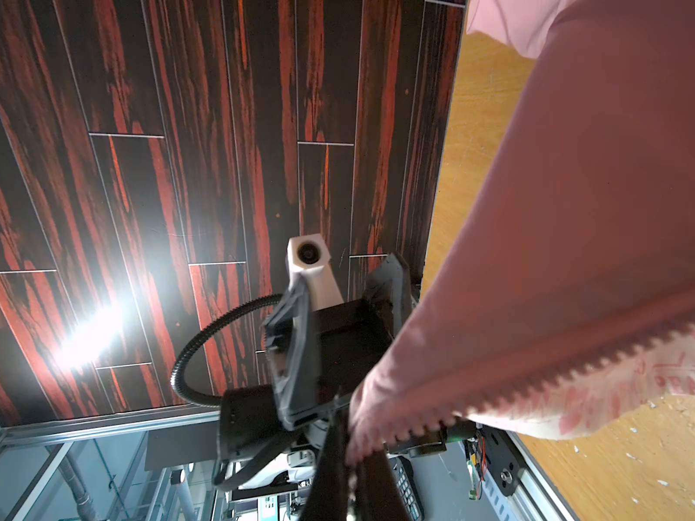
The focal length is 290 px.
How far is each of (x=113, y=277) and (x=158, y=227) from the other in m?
0.137

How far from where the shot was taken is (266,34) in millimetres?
474

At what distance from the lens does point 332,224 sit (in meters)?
0.631

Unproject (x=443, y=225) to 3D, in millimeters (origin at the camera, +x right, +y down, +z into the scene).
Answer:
(182, -62, 546)

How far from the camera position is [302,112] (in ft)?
1.746

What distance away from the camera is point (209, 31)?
0.457 m

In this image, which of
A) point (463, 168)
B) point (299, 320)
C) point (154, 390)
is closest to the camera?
point (299, 320)

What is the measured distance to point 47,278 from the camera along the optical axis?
55.0 cm

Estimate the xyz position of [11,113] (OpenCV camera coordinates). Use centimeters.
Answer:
(-51.2, -21.1, 44.5)

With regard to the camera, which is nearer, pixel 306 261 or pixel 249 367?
pixel 306 261

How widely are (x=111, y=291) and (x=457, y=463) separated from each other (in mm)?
729

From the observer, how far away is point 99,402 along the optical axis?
26.89 inches

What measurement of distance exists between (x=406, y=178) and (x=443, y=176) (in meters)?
0.103

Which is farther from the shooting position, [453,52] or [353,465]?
[453,52]

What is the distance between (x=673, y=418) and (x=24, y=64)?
84.9cm

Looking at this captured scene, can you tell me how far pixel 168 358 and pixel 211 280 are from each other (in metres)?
0.220

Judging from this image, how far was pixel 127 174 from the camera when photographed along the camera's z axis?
510 millimetres

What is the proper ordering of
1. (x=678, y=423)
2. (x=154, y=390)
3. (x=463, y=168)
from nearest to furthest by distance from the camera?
(x=678, y=423)
(x=463, y=168)
(x=154, y=390)

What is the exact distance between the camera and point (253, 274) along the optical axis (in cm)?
63.5

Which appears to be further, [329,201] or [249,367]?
[249,367]

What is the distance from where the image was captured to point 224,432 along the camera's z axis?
0.851 ft

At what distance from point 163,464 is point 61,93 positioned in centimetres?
83.3

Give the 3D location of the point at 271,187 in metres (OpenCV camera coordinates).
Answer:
(-0.148, -0.134, 0.572)
